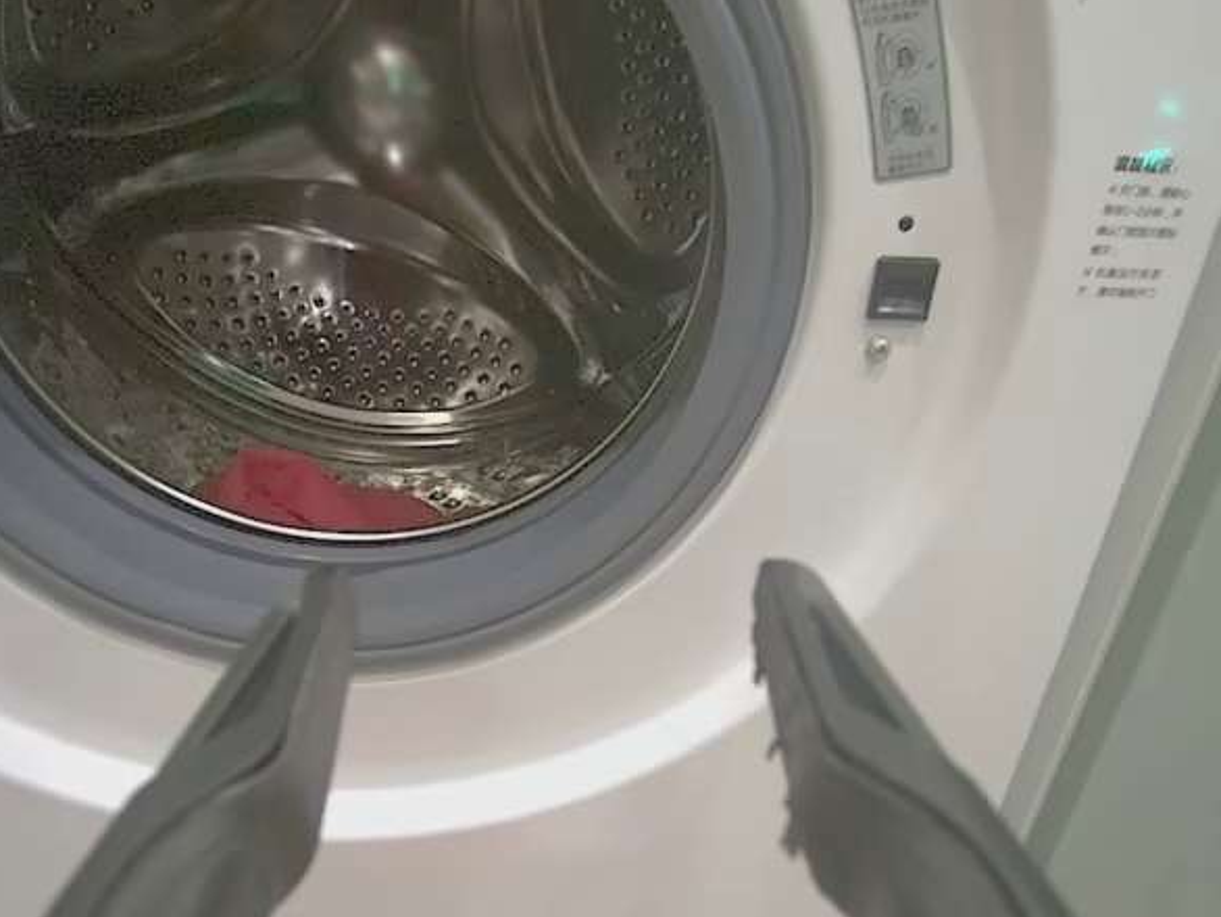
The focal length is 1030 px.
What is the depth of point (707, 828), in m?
0.469
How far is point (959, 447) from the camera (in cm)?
37.9
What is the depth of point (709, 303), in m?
0.368
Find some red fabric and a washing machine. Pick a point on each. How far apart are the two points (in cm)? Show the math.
Red fabric: at (267, 486), depth: about 44.6 cm
Washing machine: at (796, 69), depth: about 32.4 cm
Offset across the image: about 24.4 cm
Depth offset = 44.6 - 32.4 = 12.2 cm
Straight-line distance = sqrt(offset across the image^2 + depth offset^2) = sqrt(24.4^2 + 12.2^2) = 27.3 cm
